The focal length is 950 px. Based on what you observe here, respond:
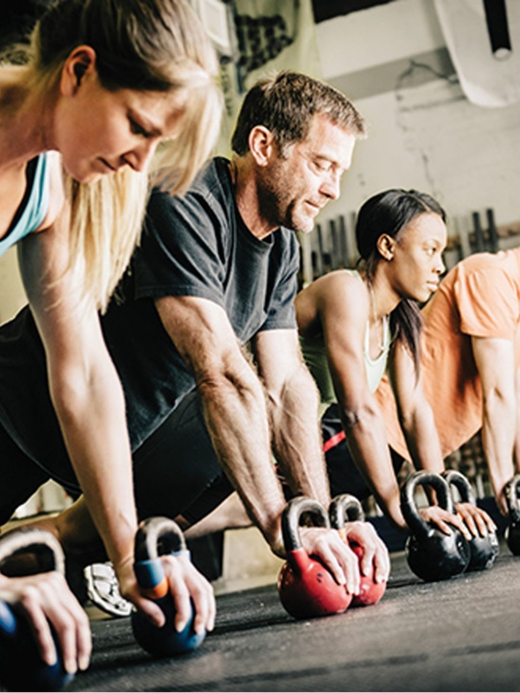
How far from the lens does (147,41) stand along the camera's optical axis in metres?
1.26

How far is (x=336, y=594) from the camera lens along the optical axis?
1623mm

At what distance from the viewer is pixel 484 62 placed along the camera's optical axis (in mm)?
6074

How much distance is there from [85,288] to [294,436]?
960 mm

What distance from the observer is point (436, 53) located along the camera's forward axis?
6.30 meters

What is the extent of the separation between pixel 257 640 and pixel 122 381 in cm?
89

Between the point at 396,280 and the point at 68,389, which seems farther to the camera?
the point at 396,280

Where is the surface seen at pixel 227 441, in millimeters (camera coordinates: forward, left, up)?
(1840, 63, -184)

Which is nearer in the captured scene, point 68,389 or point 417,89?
point 68,389

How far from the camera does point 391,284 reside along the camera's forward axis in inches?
117

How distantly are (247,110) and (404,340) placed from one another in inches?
42.4

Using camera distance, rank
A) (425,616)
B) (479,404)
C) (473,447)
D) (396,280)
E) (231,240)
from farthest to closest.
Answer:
(473,447) → (479,404) → (396,280) → (231,240) → (425,616)

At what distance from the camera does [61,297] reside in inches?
56.0

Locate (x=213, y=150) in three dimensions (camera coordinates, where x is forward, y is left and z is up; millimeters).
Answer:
(1673, 83, 346)

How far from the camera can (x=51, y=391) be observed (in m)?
1.46

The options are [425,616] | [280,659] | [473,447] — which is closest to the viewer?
[280,659]

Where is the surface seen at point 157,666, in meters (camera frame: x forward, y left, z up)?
(1.24, 0.13, -0.42)

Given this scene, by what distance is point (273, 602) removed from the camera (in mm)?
2381

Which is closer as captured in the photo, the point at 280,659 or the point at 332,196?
the point at 280,659

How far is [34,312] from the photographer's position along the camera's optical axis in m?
1.47

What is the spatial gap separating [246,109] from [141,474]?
3.17ft

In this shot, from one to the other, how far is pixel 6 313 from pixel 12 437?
291 centimetres

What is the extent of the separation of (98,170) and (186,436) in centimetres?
129
